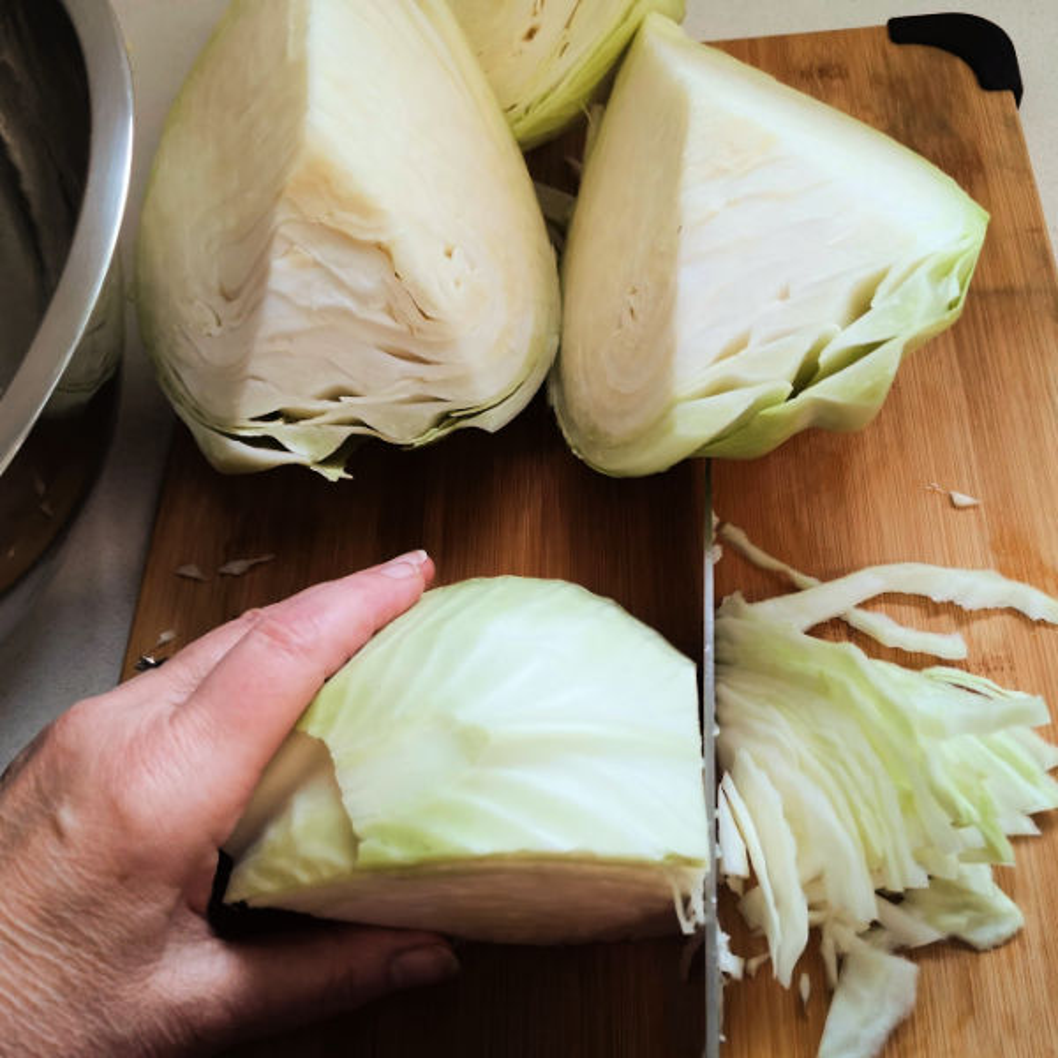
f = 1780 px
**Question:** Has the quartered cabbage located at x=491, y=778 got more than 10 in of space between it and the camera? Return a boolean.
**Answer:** true

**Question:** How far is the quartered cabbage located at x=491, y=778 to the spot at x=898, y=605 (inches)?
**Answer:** 6.0

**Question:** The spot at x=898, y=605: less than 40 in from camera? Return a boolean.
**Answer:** true

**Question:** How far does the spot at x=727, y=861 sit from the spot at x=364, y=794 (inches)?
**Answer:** 4.1

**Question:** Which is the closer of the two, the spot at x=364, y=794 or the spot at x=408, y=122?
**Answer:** spot at x=364, y=794

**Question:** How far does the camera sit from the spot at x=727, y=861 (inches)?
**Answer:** 19.1

